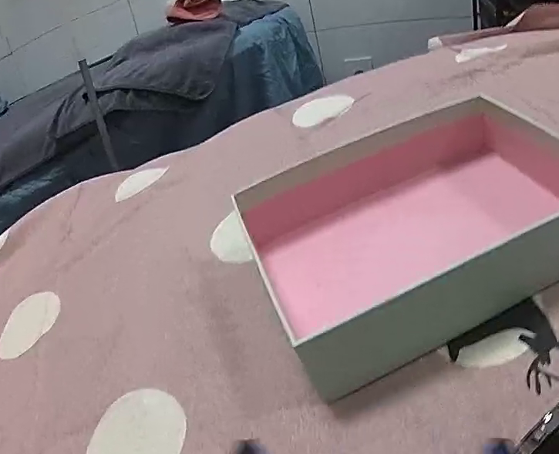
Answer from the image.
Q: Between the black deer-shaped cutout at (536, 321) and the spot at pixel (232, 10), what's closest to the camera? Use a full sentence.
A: The nearer to the camera, of the black deer-shaped cutout at (536, 321) and the spot at pixel (232, 10), is the black deer-shaped cutout at (536, 321).
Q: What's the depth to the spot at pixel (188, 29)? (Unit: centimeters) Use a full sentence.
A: Relative to the camera, the spot at pixel (188, 29) sits at a depth of 92.1 centimeters.
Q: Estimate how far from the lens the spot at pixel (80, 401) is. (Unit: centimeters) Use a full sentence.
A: Along the camera's viewing axis, the spot at pixel (80, 401) is 26.3 centimeters out.
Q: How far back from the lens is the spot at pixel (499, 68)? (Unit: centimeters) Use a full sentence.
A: The estimated depth of the spot at pixel (499, 68) from the camera is 45.5 centimeters.
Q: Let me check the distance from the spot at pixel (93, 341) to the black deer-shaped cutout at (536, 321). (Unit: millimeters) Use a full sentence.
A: The black deer-shaped cutout at (536, 321) lies at a distance from the spot at pixel (93, 341) of about 281 millimeters.
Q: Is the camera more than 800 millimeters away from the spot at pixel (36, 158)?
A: Yes.
